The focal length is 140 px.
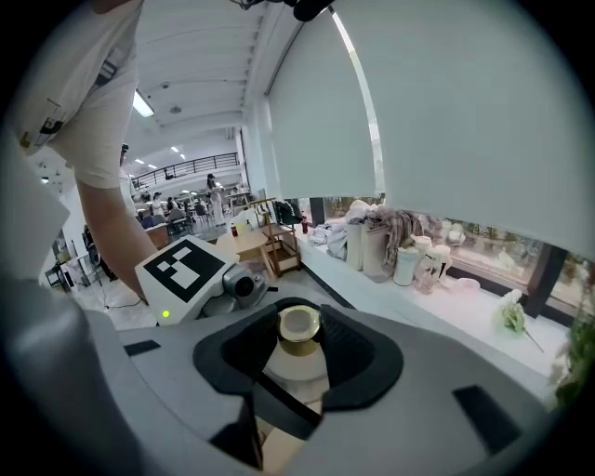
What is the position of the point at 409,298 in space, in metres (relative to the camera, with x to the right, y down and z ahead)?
(0.430, 0.246, 0.425)

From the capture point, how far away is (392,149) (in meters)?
0.52

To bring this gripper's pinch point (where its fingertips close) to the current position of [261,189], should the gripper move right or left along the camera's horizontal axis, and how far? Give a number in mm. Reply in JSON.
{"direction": "left", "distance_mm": 707}

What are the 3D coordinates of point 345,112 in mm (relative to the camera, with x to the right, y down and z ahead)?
(296, -756, 680)

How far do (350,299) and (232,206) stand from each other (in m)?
3.57

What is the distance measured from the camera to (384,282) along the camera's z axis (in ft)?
1.79

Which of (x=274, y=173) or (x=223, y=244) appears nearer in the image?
(x=223, y=244)

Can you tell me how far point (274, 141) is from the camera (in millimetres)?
1952

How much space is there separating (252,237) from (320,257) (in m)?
0.73

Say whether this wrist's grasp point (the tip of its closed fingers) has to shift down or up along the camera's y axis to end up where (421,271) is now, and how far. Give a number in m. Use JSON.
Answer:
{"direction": "down", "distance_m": 0.084}

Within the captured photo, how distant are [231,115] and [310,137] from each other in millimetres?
2836

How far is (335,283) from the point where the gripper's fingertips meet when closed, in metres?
0.91

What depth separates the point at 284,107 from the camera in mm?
1344

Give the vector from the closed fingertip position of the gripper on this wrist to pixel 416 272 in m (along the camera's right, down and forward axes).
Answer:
(0.473, 0.096, 0.332)

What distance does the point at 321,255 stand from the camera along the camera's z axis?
1004mm

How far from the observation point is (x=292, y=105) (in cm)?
119.2

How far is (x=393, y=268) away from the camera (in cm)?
52.3

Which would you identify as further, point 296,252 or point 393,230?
point 296,252

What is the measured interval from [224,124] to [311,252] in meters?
3.47

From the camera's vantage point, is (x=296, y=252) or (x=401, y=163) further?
(x=296, y=252)

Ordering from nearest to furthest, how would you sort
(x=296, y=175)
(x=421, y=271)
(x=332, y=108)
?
(x=421, y=271) → (x=332, y=108) → (x=296, y=175)

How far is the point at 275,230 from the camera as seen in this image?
1.51m

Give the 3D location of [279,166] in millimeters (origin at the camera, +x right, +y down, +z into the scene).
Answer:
(-283, -1053, 2032)

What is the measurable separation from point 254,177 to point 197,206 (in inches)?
126.60

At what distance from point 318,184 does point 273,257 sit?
88.6cm

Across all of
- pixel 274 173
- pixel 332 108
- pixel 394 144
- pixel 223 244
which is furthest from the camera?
pixel 274 173

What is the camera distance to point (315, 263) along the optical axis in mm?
1160
